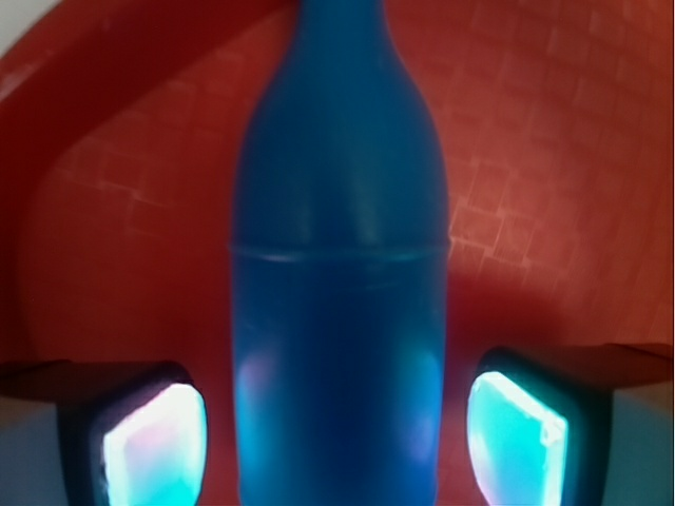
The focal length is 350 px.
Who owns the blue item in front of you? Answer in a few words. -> Can't tell from the photo
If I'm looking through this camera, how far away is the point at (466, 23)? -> It's 88 mm away.
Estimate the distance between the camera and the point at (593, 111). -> Around 91 mm.
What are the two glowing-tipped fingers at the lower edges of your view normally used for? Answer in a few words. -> Gripping and holding objects
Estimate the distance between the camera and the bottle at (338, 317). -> The bottle at (338, 317) sits about 66 mm away.
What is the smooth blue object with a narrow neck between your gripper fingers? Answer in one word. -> Bottle
